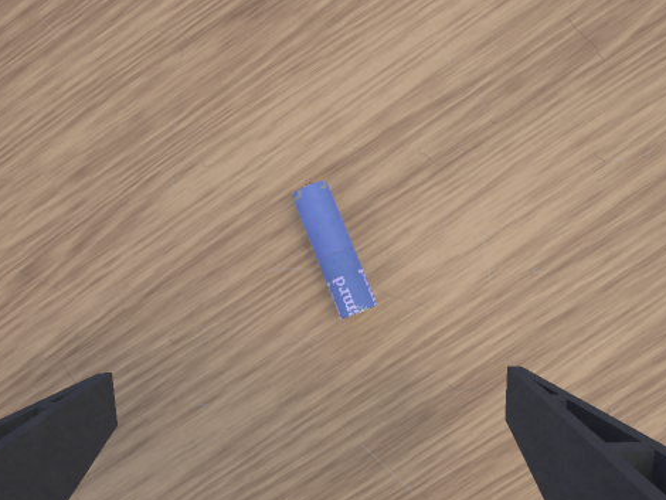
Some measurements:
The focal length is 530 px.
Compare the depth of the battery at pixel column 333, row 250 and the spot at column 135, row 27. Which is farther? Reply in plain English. Of the battery at pixel column 333, row 250 and the spot at column 135, row 27, the more distant from the viewpoint is the spot at column 135, row 27.
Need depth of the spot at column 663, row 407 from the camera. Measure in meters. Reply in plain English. Measured from the camera, the spot at column 663, row 407 is 0.183 meters away.
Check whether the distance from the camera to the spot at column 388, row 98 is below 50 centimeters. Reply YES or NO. YES.
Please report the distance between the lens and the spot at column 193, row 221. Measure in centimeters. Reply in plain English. From the lens, the spot at column 193, row 221 is about 21.4 centimeters away.
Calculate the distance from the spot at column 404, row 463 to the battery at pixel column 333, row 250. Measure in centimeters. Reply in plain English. The direct distance between the spot at column 404, row 463 and the battery at pixel column 333, row 250 works out to 8.3 centimeters.
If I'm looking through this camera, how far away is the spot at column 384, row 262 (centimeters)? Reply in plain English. The estimated depth of the spot at column 384, row 262 from the camera is 20.2 centimeters.
